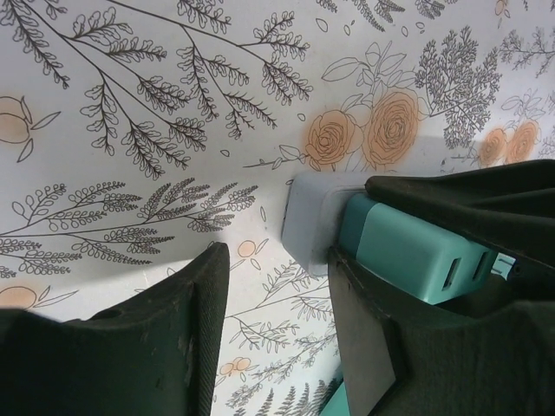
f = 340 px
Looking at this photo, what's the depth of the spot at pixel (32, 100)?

It's roughly 9.9 centimetres from the lens.

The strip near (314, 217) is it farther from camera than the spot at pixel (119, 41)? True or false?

True

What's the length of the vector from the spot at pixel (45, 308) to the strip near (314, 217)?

It comes to 10.9 centimetres.

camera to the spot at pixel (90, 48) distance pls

I'd estimate 10.1 centimetres.

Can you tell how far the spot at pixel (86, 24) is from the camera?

Depth: 9.8 centimetres.

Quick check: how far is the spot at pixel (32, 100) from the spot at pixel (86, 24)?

Around 2.7 centimetres, point to point.

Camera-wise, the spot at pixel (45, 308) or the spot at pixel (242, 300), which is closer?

That's the spot at pixel (45, 308).

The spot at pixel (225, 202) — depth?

That's 14.6 centimetres.

